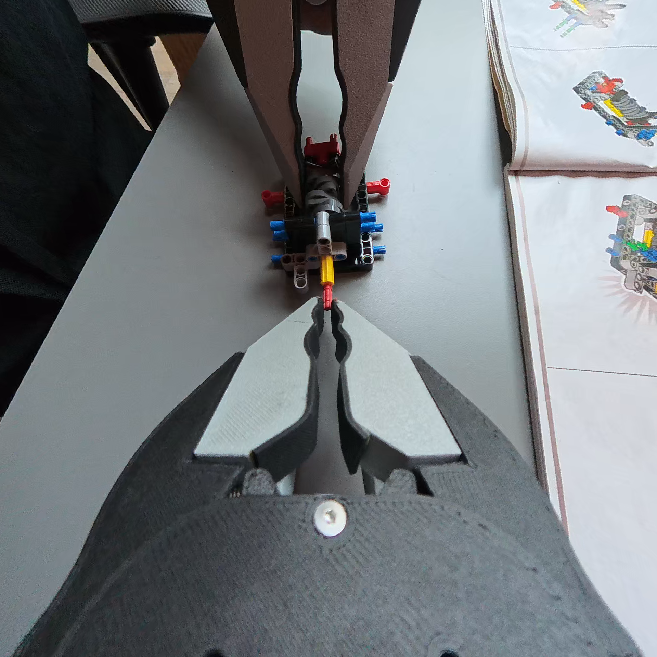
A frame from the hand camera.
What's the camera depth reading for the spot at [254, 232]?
0.193 metres
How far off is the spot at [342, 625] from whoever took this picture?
0.038 metres
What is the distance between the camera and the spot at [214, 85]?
0.247 metres
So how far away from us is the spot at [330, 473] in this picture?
0.140 metres
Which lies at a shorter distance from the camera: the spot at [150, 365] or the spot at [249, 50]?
the spot at [249, 50]
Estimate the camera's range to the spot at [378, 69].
0.129 metres
